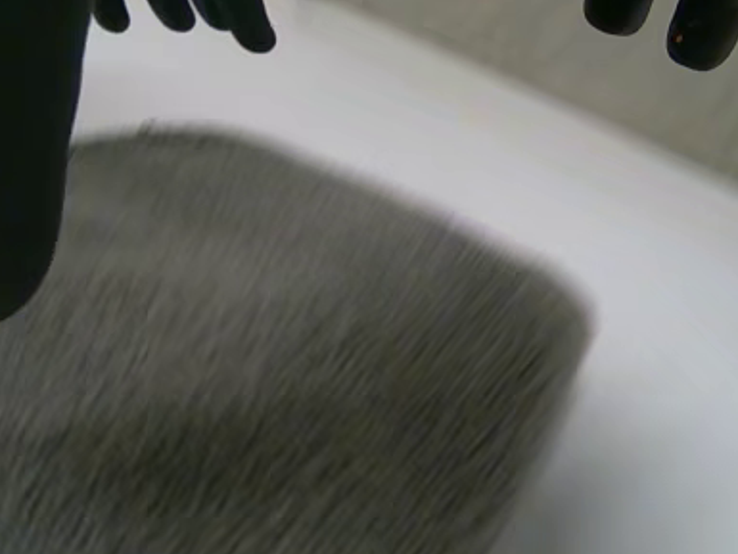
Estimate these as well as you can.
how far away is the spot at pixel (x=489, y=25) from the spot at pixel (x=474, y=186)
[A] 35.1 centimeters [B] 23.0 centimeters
A
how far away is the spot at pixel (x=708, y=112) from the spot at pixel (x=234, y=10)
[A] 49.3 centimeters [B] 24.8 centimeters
A
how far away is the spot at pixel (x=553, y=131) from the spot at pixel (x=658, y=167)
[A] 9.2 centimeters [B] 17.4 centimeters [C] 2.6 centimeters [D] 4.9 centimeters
A
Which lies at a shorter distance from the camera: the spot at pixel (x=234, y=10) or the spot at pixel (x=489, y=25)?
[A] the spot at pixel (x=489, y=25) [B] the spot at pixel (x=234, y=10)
B
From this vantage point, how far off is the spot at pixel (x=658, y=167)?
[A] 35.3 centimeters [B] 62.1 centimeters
B
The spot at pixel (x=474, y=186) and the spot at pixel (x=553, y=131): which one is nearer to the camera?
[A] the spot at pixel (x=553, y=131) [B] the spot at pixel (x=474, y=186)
B
